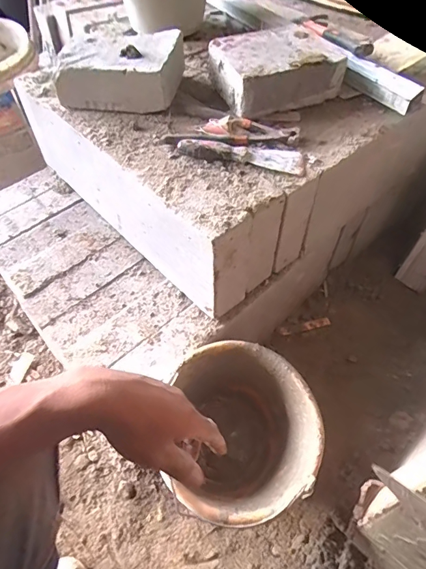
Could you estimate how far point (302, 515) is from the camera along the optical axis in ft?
2.132

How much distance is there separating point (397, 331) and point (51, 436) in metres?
0.780

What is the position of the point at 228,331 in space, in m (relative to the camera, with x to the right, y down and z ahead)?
(0.027, 0.084, 0.701)

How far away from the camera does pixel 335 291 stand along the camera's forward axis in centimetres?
95.9

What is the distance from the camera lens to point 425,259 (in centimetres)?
91.6

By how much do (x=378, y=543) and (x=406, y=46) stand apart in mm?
839

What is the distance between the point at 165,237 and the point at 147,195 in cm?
8.1

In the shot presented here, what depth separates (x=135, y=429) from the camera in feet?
1.093

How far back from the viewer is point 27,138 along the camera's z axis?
104.9cm

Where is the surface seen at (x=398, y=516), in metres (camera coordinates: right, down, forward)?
(0.211, 0.262, 0.449)

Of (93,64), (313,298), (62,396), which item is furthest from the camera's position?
(313,298)

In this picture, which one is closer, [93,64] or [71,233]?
[93,64]

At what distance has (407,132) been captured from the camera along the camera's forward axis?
29.13 inches

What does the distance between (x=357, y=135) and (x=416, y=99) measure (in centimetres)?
11.3

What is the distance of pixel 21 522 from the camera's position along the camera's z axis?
0.322 meters

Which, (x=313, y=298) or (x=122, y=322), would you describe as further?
(x=313, y=298)

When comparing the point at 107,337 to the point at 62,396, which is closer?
the point at 62,396

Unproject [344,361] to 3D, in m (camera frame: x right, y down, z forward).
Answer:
(0.283, 0.166, 0.851)

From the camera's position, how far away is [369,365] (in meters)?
0.837

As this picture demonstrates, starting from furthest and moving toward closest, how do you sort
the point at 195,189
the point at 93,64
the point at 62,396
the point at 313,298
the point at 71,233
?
the point at 313,298 > the point at 71,233 > the point at 93,64 > the point at 195,189 > the point at 62,396

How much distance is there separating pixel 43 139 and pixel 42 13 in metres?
0.495

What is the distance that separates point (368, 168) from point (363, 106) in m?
0.111

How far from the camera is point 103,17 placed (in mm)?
914
